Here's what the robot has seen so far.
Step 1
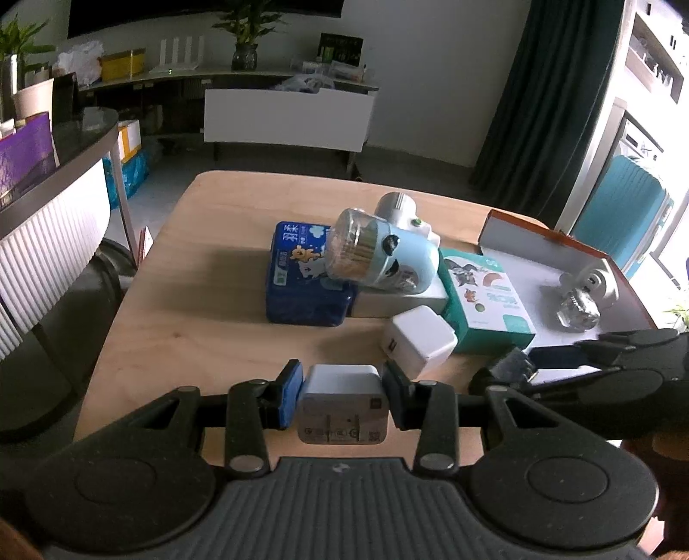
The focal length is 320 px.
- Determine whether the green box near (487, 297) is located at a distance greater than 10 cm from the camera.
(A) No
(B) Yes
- B
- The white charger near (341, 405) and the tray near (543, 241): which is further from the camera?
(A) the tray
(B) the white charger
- A
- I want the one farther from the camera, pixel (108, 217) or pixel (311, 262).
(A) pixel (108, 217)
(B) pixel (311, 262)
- A
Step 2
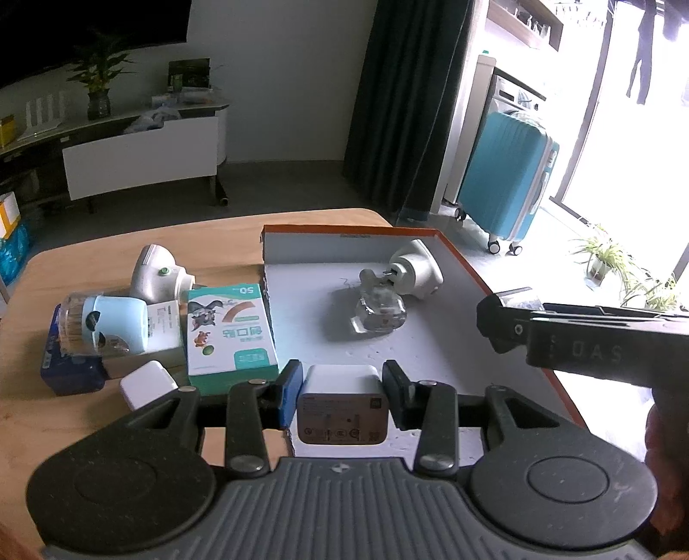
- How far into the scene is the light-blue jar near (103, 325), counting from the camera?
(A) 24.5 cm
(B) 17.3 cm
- B
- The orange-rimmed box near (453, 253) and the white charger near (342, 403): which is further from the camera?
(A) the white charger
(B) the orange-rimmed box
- B
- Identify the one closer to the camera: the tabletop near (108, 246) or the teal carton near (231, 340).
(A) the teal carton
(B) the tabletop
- A
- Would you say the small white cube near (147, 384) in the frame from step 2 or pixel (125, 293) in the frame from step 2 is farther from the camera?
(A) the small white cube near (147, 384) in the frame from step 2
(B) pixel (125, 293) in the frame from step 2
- B
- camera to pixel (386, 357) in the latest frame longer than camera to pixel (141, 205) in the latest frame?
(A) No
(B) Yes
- A
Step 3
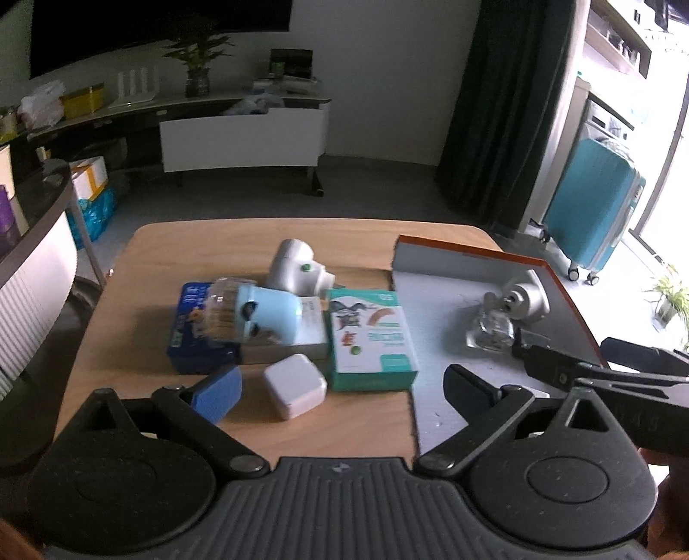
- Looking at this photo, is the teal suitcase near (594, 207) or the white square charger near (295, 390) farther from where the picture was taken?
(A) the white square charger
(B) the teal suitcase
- B
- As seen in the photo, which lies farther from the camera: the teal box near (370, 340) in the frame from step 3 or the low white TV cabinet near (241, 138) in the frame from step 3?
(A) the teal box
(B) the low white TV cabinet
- B
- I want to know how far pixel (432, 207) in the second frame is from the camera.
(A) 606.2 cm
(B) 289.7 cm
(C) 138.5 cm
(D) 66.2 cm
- C
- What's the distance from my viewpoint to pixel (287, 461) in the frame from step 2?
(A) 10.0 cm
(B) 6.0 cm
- B
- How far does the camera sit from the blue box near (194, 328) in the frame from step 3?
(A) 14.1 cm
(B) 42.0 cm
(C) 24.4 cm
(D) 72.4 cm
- C
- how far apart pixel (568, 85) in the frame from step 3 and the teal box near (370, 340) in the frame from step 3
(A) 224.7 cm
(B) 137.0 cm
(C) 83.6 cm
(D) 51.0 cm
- B
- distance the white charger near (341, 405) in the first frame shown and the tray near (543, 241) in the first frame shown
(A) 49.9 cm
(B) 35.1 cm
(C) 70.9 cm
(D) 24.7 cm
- B
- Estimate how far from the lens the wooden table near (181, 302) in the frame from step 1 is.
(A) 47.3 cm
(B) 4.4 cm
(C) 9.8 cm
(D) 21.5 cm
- D
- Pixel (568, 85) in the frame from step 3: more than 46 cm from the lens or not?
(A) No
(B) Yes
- B
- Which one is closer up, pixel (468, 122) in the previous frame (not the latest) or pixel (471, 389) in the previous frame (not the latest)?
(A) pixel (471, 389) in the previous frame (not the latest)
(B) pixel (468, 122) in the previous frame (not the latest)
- A
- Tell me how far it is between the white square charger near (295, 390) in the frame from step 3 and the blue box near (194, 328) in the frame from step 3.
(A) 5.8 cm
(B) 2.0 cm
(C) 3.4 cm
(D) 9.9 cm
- D
